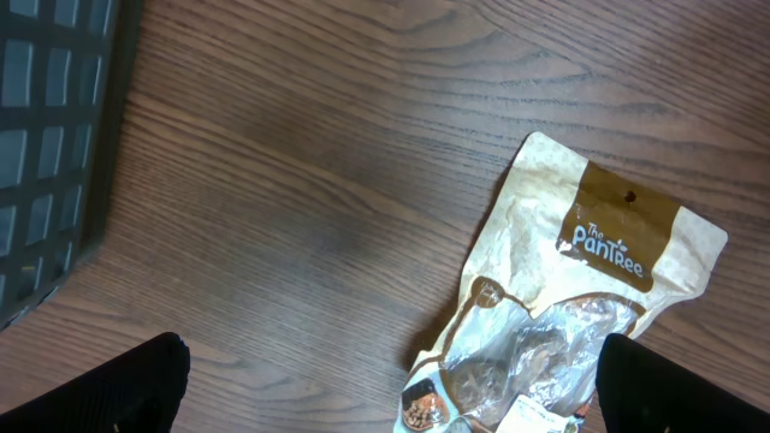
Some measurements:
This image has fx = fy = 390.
the beige snack pouch offset from gripper (L/R) (cm; count right as positive) = +13.0
TCP to the beige snack pouch along tool axis (cm) = 13.9
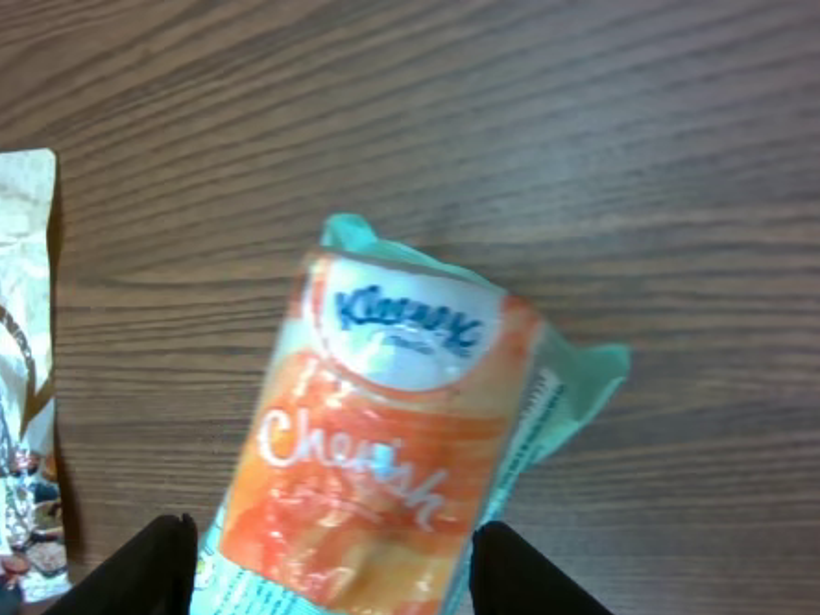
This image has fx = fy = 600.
the teal packet offset from gripper (L/R) (cm; use signs: + is right) = +1.8
TCP to the teal packet along tool axis (cm) = 3.2
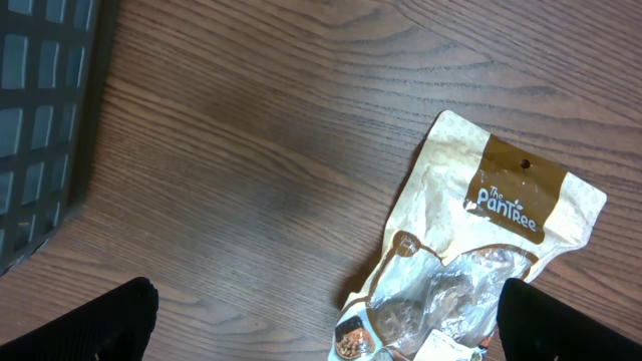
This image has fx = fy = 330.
the beige snack pouch offset from gripper (L/R) (cm; positive means right) = +13.0
TCP to the beige snack pouch along tool axis (cm) = 13.9
